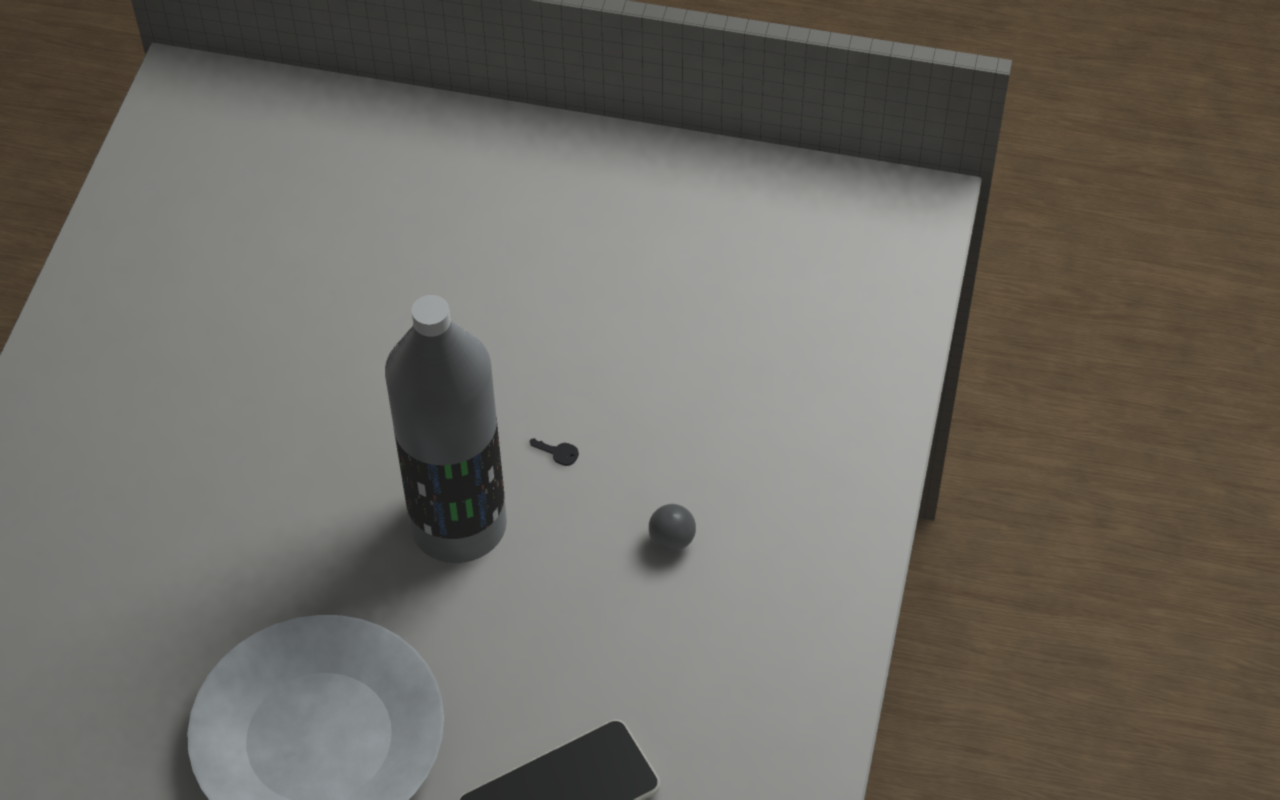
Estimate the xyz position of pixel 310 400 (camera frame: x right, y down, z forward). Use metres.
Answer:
(-0.310, 0.000, 2.208)

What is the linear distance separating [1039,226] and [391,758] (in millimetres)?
1483

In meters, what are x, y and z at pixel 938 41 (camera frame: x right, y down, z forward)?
(0.426, -0.511, 3.349)

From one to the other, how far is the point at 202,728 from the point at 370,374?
0.40 meters

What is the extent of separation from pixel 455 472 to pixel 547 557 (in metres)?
0.16

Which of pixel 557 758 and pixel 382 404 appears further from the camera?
pixel 382 404

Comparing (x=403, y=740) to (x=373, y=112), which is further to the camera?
(x=373, y=112)

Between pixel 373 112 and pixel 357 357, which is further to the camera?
pixel 373 112

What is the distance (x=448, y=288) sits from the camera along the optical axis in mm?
2286

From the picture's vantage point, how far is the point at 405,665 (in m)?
2.02

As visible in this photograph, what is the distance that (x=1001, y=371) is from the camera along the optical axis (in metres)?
3.00

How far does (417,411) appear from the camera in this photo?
191.7 cm

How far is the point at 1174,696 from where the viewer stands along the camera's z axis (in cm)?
272.6

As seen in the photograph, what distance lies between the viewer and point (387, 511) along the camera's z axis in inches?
84.02

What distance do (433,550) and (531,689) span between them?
6.36 inches

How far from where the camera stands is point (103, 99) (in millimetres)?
3299

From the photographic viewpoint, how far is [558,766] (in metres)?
1.97
